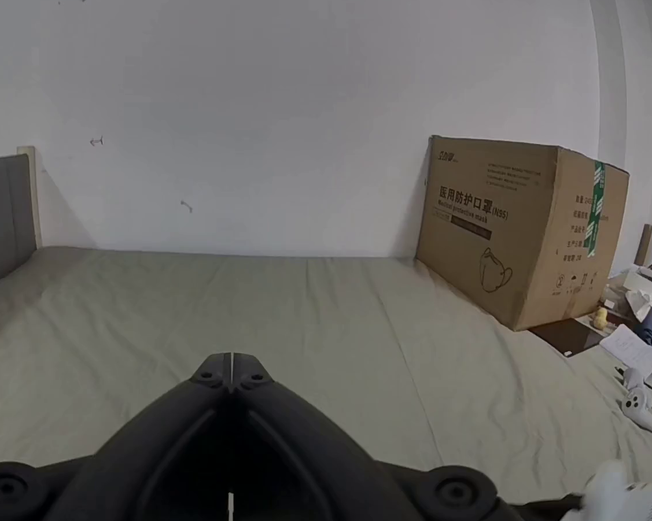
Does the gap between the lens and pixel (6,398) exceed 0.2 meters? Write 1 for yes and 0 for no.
1
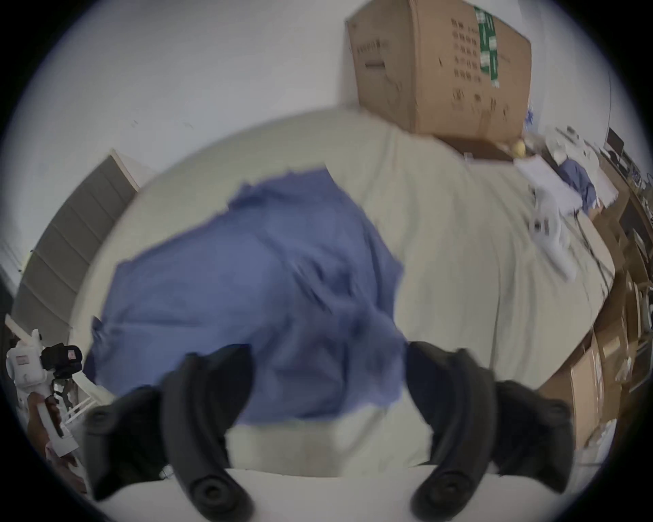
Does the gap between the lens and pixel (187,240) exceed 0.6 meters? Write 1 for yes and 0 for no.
0
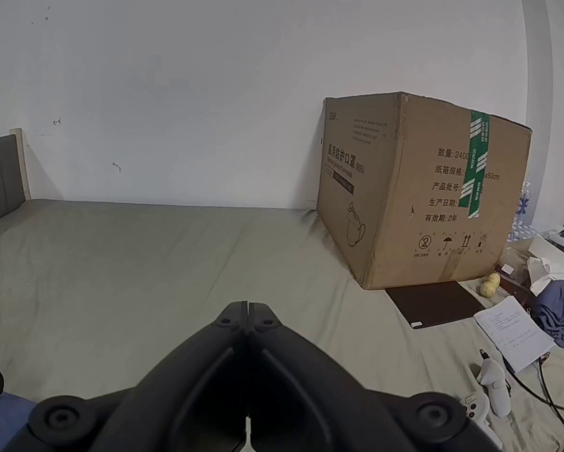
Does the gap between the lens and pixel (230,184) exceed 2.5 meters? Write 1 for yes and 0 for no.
0
